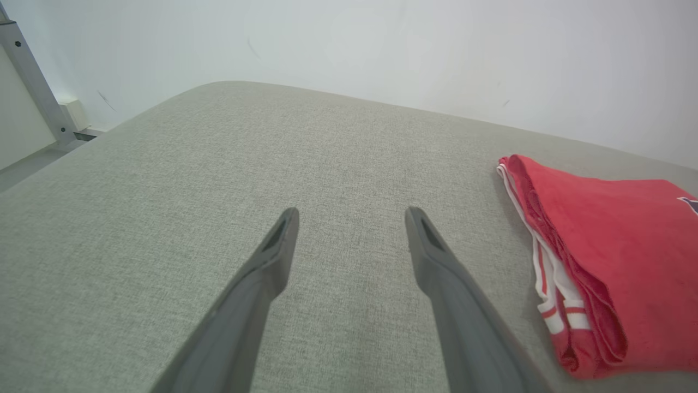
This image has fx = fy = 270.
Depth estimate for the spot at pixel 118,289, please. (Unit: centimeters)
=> 15.8 centimeters.
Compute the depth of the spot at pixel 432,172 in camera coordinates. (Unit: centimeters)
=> 27.1 centimeters.
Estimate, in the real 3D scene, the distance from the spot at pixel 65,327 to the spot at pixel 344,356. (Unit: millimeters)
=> 159 millimeters.
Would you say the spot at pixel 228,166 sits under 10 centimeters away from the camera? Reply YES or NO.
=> NO.
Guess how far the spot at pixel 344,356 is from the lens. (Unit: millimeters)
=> 149 millimeters.
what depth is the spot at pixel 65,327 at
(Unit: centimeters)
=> 13.8 centimeters.
